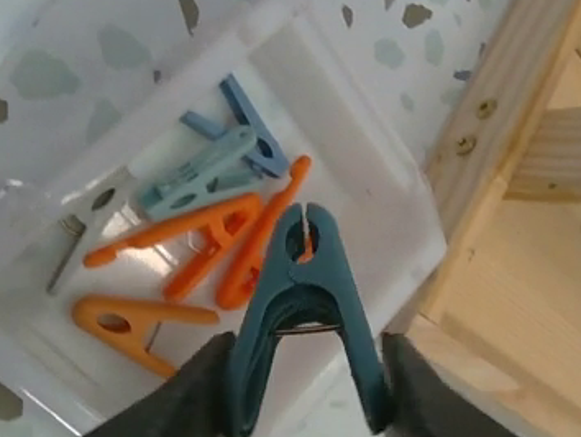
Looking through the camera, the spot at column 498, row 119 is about 31.5 cm away.
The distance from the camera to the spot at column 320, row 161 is 31.1 cm.
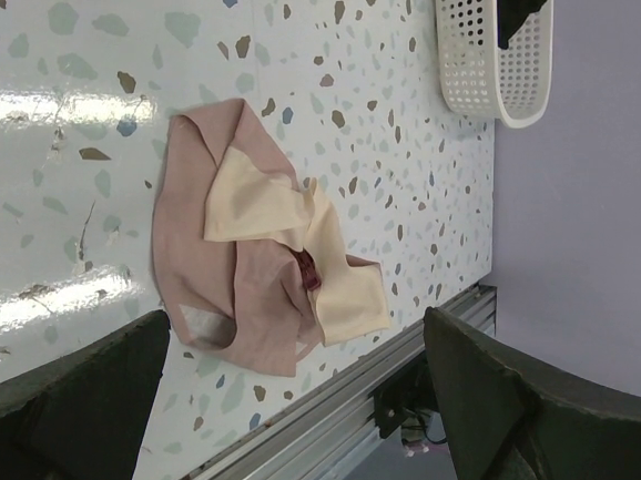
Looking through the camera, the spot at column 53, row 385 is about 8.4 cm away.
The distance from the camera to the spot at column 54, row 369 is 9.3 cm.
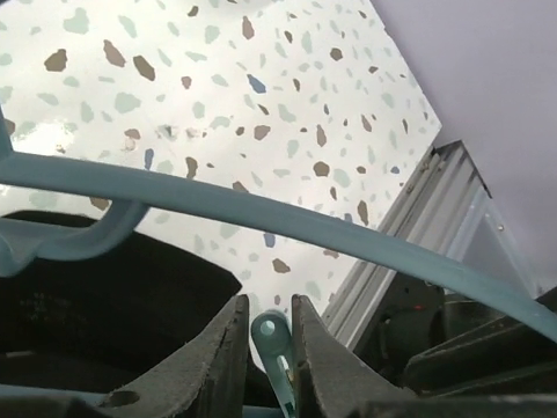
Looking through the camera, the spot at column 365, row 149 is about 48.7 cm away.
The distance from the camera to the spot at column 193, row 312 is 32.4 cm.
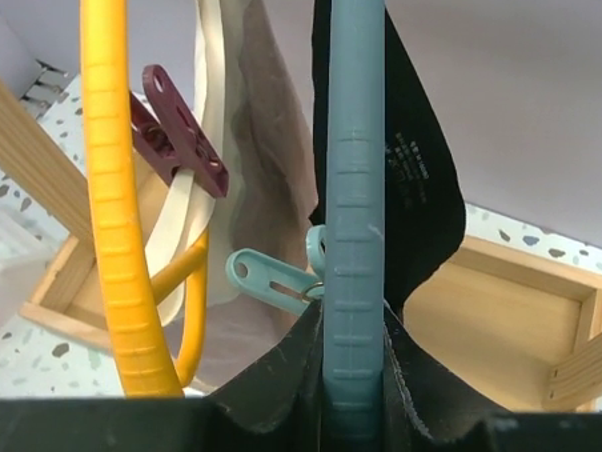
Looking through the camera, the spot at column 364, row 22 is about 11.8 cm away.
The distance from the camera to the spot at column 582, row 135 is 45.0 cm.
